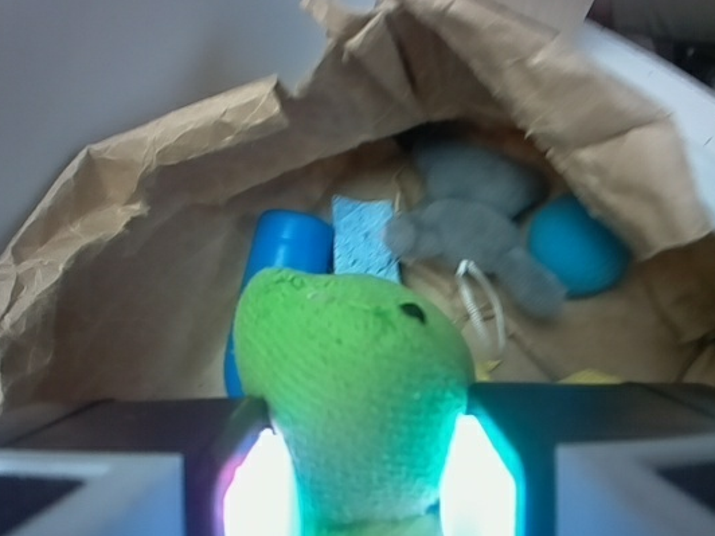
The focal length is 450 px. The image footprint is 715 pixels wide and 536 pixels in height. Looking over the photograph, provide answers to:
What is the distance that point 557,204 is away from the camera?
175 mm

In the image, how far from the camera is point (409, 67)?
133mm

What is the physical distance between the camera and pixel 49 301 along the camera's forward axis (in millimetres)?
114

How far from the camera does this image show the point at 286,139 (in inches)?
6.00

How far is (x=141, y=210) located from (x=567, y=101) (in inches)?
4.91

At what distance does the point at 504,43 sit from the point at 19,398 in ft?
0.50

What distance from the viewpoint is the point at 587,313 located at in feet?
0.61

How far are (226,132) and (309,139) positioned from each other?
3.6cm

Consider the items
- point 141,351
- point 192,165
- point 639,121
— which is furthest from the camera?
point 141,351

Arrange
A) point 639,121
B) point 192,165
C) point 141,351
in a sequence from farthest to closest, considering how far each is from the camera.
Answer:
1. point 141,351
2. point 192,165
3. point 639,121

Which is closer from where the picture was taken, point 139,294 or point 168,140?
point 168,140

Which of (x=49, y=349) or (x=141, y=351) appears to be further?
(x=141, y=351)

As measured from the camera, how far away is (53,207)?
117mm

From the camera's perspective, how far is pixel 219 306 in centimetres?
19.8

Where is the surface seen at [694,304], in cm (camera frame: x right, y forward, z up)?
(13.0, 16.5, -1.4)

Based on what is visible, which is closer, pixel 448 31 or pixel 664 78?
pixel 448 31

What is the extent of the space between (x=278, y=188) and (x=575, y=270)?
0.411ft

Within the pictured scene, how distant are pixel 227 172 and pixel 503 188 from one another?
10.3cm

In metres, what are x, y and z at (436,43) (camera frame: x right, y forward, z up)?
(0.023, 0.125, 0.064)

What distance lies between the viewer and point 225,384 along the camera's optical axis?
0.19m

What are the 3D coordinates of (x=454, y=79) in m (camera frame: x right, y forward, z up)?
(0.031, 0.140, 0.060)

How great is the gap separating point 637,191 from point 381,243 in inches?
3.74

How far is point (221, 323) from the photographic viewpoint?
0.20 meters
